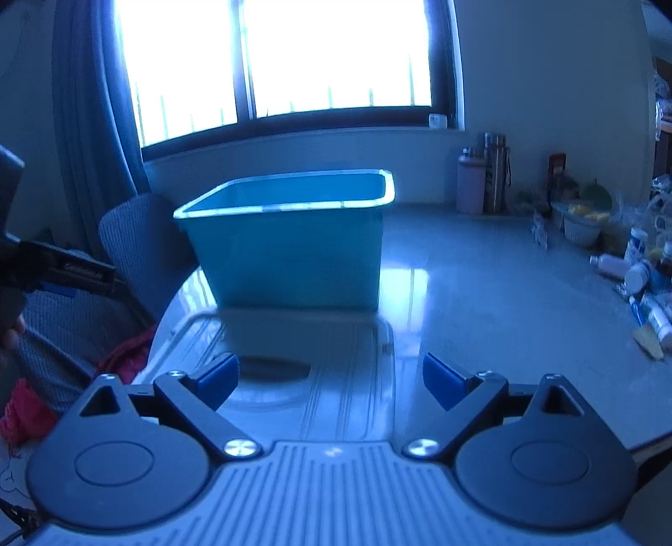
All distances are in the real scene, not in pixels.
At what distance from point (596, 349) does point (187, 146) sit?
1.26 meters

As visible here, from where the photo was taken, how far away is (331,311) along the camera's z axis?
16.87 inches

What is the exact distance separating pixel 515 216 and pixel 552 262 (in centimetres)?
26.8

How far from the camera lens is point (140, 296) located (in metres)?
0.78

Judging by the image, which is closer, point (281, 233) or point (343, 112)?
point (281, 233)

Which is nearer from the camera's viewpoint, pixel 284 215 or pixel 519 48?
pixel 284 215

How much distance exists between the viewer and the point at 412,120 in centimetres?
86.9

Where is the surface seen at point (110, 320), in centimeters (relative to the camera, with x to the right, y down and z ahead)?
(-65.5, 10.1, 73.3)

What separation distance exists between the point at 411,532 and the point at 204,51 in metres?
1.27

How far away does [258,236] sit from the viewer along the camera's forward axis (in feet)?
1.24

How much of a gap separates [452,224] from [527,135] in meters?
0.40

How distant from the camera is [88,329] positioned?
661 mm

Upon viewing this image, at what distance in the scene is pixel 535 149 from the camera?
733 mm

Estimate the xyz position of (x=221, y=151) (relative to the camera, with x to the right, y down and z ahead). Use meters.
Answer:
(-0.356, -0.419, 0.869)

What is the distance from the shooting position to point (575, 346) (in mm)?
331

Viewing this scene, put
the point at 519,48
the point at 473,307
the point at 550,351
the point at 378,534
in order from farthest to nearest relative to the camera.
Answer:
the point at 519,48 > the point at 473,307 > the point at 550,351 > the point at 378,534

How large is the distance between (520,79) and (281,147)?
2.450 ft

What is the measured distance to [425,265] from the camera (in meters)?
0.56

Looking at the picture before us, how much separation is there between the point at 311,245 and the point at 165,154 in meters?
0.97

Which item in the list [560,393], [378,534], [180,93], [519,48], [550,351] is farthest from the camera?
[180,93]

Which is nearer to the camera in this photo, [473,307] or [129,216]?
[473,307]

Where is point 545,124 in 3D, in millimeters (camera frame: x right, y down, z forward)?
(626, -480, 689)

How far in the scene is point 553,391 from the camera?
0.236 feet
